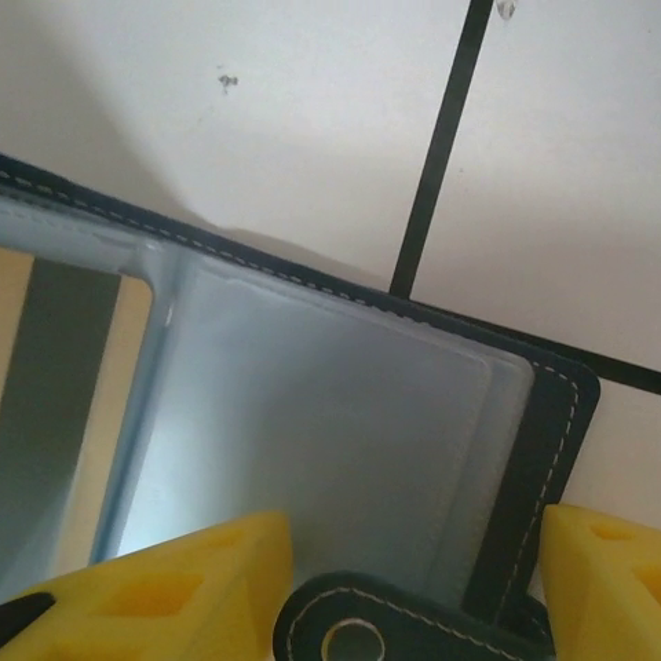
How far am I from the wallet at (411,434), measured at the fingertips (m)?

0.018 m

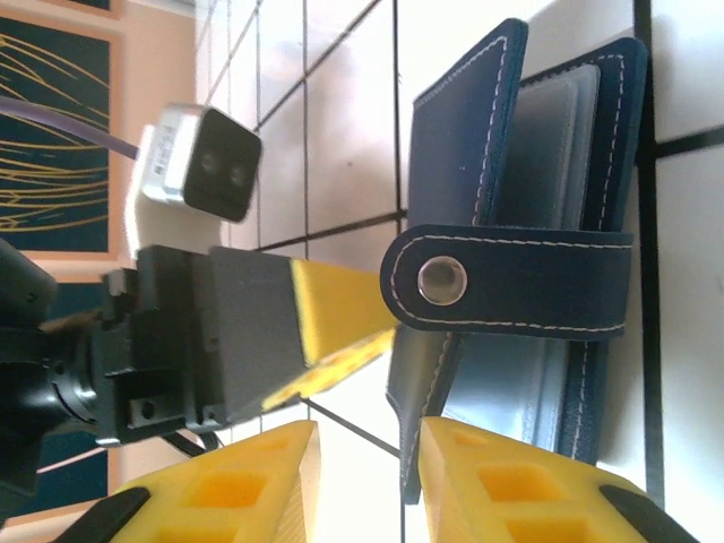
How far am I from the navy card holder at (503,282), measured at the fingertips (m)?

0.042 m

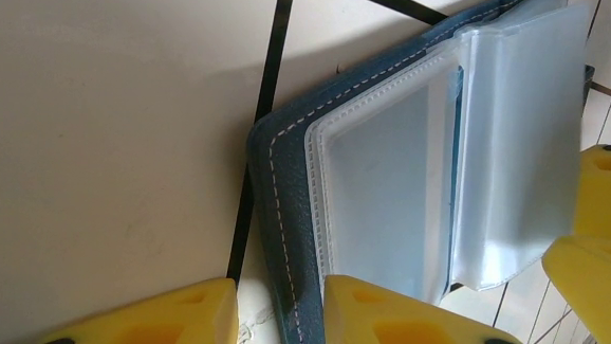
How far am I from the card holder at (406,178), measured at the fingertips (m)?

0.044 m

